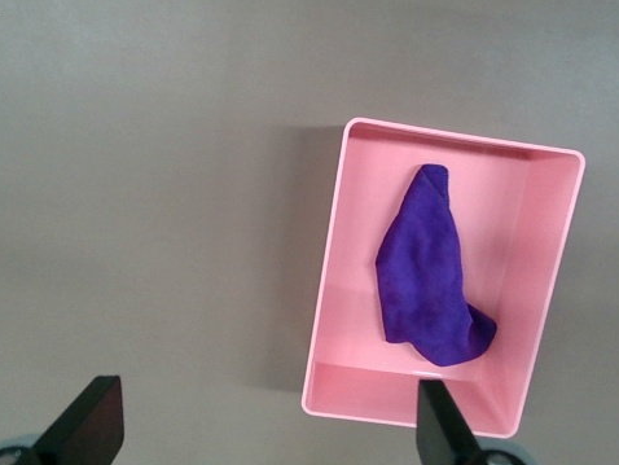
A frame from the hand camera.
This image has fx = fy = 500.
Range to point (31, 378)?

651 mm

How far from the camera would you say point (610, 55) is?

559 mm

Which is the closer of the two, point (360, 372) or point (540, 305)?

Point (540, 305)

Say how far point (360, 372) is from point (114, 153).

401 mm

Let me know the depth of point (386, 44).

555 mm

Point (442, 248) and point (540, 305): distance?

120 mm

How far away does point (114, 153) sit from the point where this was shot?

581 mm

